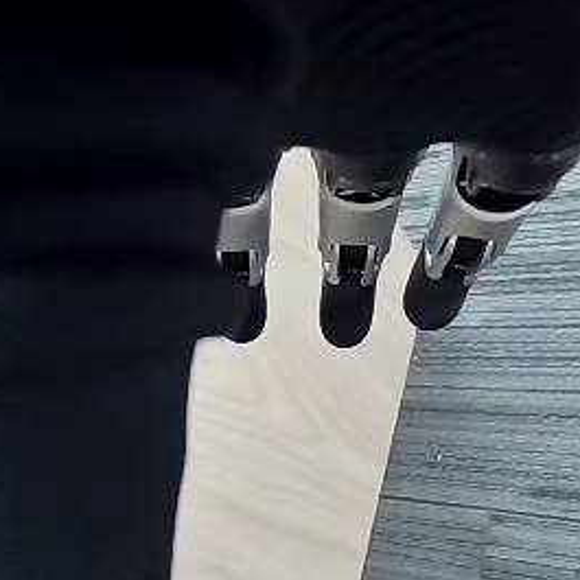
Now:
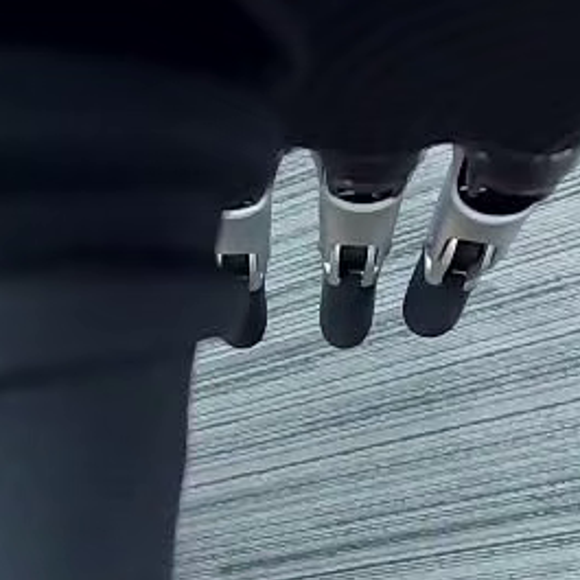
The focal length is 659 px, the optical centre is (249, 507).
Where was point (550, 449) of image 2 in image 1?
out of view
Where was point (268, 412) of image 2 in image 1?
out of view
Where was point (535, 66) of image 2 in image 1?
on the gripper
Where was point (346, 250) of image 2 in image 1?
on the gripper
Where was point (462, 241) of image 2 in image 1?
on the gripper
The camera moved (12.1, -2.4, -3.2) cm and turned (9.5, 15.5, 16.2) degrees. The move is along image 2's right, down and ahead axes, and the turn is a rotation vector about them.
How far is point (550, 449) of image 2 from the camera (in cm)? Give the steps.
Match in image 1: out of view, so can't triangulate
Depth by eye ≈ 59.3 cm
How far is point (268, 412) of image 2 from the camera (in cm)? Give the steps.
Match in image 1: out of view, so can't triangulate
Depth by eye ≈ 71.2 cm
